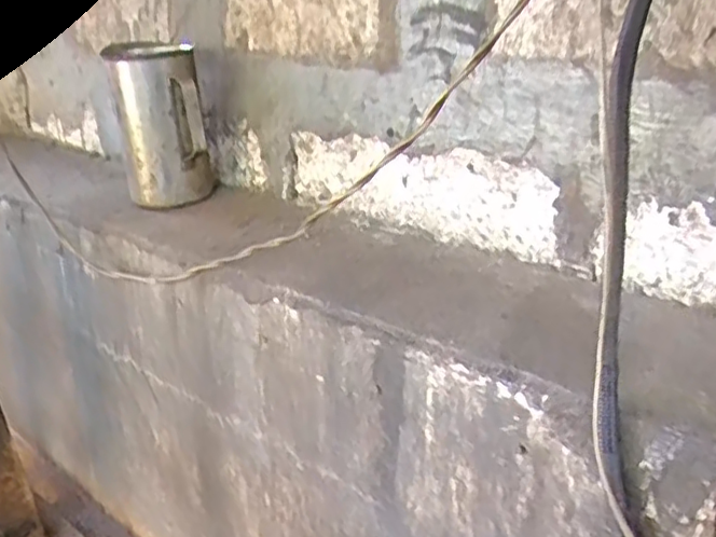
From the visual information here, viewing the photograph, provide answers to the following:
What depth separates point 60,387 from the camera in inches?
46.98

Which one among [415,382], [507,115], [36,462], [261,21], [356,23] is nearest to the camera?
[415,382]

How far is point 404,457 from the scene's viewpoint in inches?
25.02

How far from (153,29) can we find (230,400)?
0.60 metres

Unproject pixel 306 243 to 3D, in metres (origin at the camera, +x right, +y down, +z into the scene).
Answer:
(-0.059, -0.029, 0.800)

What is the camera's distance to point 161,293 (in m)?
0.86

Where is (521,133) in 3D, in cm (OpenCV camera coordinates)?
(16.0, -13.3, 67.9)

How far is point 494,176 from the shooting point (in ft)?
2.36

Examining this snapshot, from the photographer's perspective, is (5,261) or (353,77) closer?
(353,77)

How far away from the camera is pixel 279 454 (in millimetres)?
780

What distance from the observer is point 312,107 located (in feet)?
2.87

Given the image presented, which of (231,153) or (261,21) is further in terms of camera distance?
(231,153)

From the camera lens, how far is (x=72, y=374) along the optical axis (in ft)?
3.74

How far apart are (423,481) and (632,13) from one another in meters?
0.42

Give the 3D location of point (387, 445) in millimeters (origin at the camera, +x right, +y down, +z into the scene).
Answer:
(28, 166, 649)

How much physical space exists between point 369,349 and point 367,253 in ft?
0.51

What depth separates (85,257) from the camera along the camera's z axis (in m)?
0.97

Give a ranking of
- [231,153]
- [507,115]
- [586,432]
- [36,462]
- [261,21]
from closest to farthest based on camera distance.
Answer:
[586,432]
[507,115]
[261,21]
[231,153]
[36,462]

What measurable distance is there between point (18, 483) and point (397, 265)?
72.2cm

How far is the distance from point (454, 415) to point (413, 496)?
4.41 inches

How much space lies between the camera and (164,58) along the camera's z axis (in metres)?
0.90

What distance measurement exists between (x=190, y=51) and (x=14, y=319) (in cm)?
63.9

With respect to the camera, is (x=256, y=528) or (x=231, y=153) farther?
(x=231, y=153)
